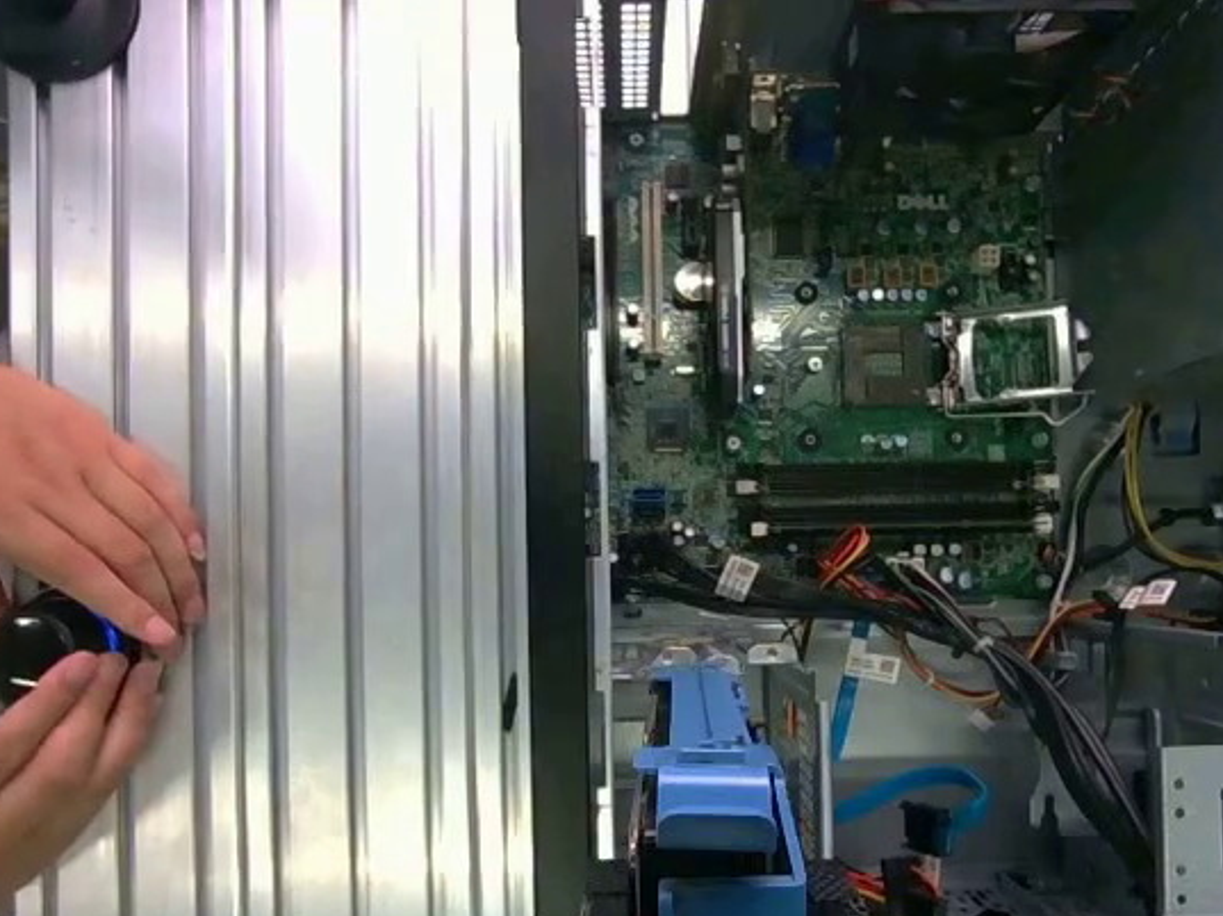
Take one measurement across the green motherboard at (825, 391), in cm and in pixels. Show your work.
Actual span ≈ 20.1 cm
Opposite edges: (819, 552), (836, 159)
Span in pixels = √((836 − 819)² + (552 − 159)²) = 393 px
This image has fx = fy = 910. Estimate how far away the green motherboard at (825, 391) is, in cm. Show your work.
Distance from the camera = focal length × actual span / span in pixels = 910 × 20.1 / 393 = 46.5 cm
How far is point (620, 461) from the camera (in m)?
0.451
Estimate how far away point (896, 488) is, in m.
0.448
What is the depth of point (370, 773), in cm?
46.5
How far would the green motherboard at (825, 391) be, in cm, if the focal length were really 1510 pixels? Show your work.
Distance from the camera = focal length × actual span / span in pixels = 1510 × 20.1 / 393 = 77.2 cm
